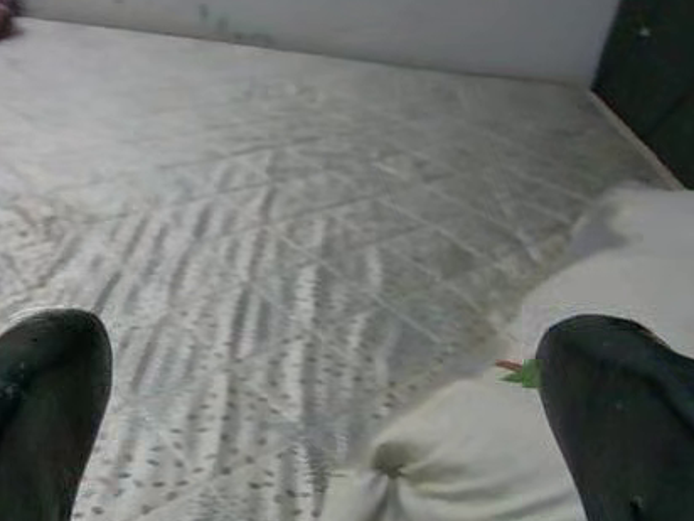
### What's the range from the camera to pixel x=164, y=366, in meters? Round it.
~0.59 m

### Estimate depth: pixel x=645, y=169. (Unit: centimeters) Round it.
~118 cm

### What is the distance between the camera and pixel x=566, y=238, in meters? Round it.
~0.92 m

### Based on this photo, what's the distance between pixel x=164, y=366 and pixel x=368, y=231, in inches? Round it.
~14 in

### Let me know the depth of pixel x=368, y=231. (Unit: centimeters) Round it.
~85 cm

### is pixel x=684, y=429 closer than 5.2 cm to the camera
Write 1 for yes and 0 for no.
0

